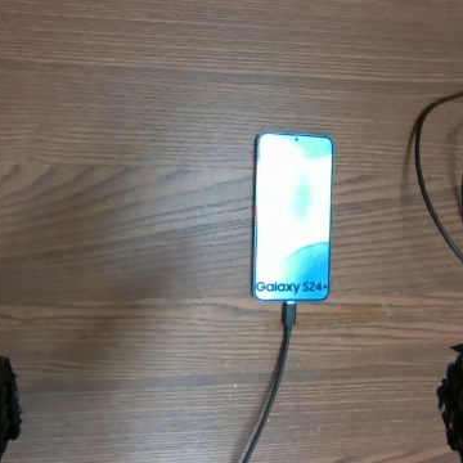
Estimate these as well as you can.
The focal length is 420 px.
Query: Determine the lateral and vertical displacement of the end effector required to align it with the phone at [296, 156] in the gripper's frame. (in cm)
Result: Right: 7.3 centimetres, then down: 3.7 centimetres
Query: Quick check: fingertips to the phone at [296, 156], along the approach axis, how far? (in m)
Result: Around 0.315 metres
